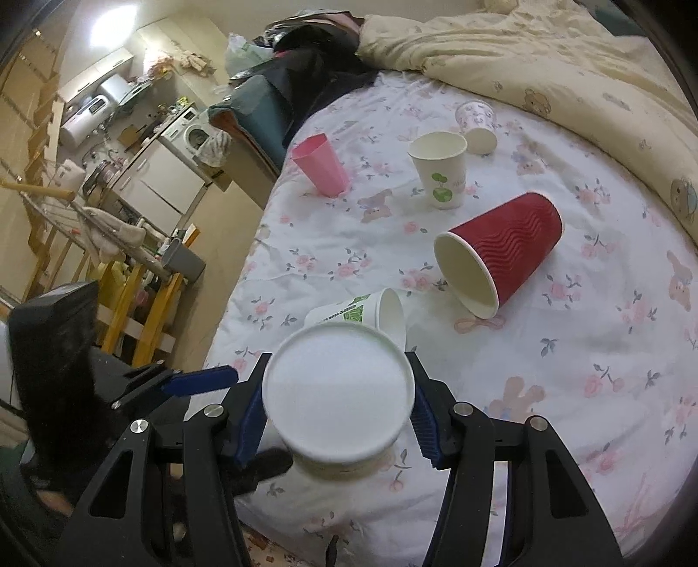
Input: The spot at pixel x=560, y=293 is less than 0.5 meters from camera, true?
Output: yes
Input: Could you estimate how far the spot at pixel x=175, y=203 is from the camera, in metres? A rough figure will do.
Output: about 2.12 meters
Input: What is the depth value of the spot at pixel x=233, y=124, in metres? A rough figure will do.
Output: about 0.47 meters
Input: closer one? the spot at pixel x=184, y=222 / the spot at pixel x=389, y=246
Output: the spot at pixel x=389, y=246
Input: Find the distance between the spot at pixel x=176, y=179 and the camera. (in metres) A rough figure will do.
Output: about 2.11 meters
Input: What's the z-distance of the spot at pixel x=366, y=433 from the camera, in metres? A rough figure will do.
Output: about 0.08 meters
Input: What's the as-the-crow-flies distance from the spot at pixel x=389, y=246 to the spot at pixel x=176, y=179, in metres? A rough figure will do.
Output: about 2.62 meters
